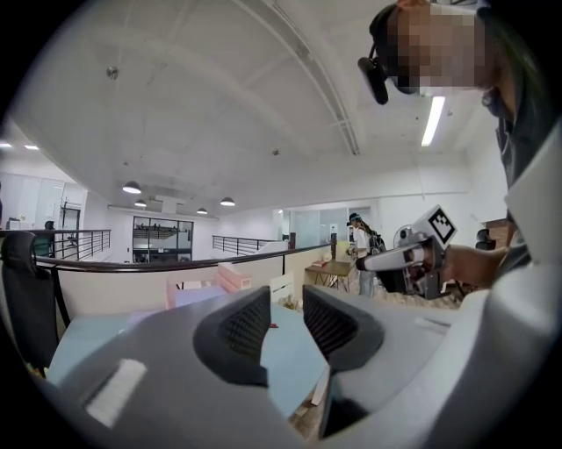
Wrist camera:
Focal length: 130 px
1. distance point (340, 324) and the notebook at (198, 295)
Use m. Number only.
0.54
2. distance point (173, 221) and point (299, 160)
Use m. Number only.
6.05
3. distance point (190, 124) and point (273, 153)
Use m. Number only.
2.04
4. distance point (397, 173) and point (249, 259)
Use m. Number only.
3.89
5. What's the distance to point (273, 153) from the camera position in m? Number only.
2.62
